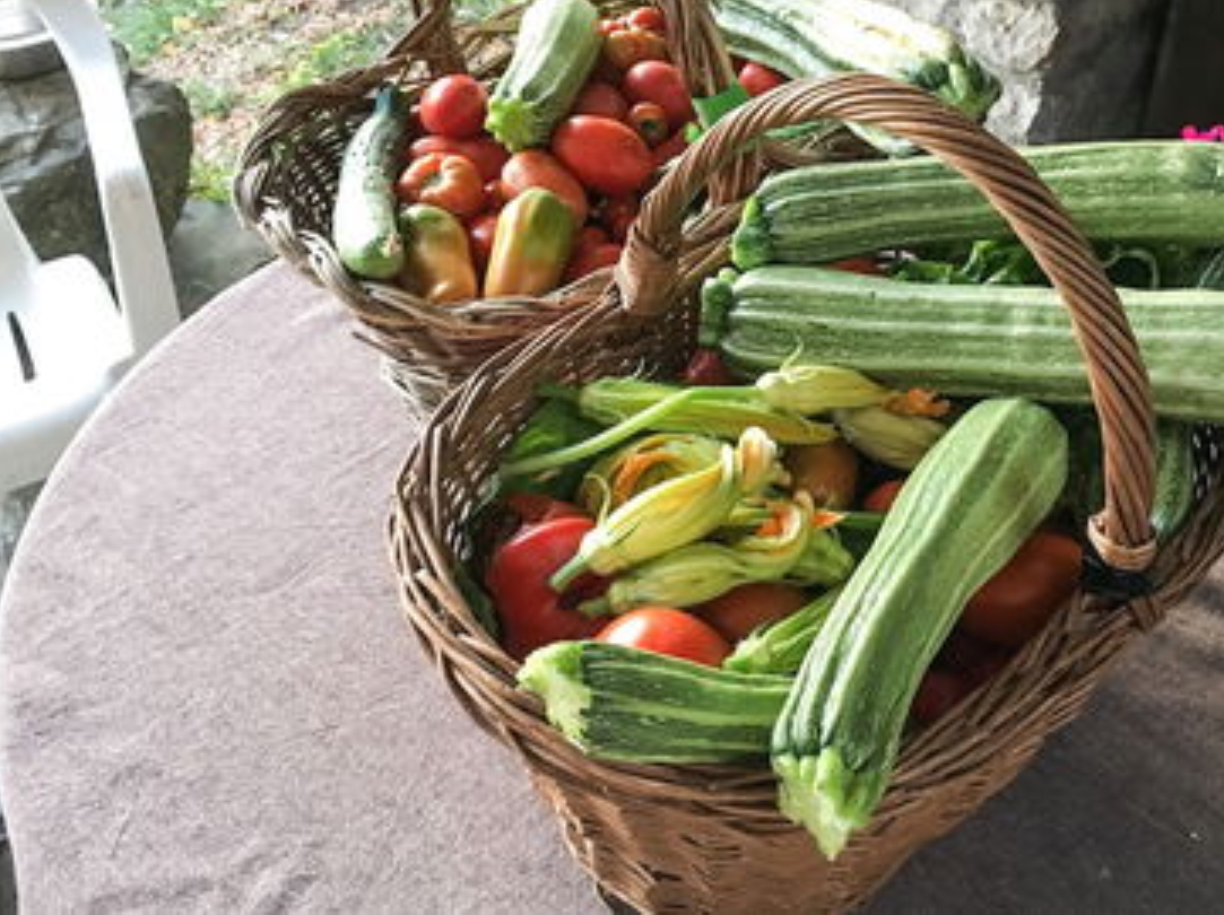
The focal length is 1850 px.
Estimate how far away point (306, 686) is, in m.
1.015
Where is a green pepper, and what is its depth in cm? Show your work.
Position in the image: (530, 245)
Edge pixels: (506, 296), (554, 194)
Apparent size = √((554 − 506)² + (296 − 194)²) = 113 px
Real size ≈ 6.7 cm
Distance = focal length × real size ÷ apparent size = 1850 × 6.7 ÷ 113 = 109.7 cm
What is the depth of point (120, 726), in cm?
99.0
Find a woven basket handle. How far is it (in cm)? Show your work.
Position in the image: (1012, 205)
Edge pixels: (727, 116), (1147, 394)
Apparent size = √((1147 − 727)² + (394 − 116)²) = 504 px
Real size ≈ 22.2 cm
Distance = focal length × real size ÷ apparent size = 1850 × 22.2 ÷ 504 = 81.5 cm
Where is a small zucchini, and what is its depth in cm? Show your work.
Position in the image: (910, 611)
Edge pixels: (791, 818), (1025, 401)
Apparent size = √((1025 − 791)² + (818 − 401)²) = 478 px
Real size ≈ 21.1 cm
Distance = focal length × real size ÷ apparent size = 1850 × 21.1 ÷ 478 = 81.7 cm
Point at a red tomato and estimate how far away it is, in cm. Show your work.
Position in the image: (537, 591)
Edge pixels: (534, 648), (547, 523)
Apparent size = √((547 − 534)² + (648 − 523)²) = 126 px
Real size ≈ 5.9 cm
Distance = focal length × real size ÷ apparent size = 1850 × 5.9 ÷ 126 = 86.6 cm
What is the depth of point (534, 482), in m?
0.949
